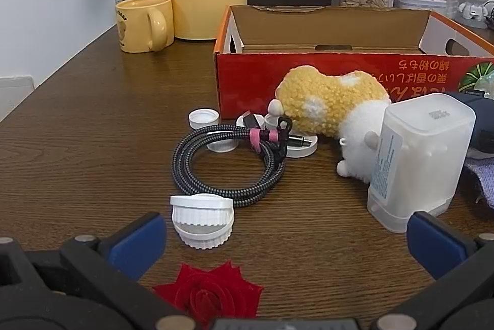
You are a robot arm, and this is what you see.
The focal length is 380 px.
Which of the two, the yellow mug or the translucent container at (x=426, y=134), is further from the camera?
The yellow mug.
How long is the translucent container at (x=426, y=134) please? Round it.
10 cm.
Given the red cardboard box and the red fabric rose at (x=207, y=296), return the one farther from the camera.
The red cardboard box.
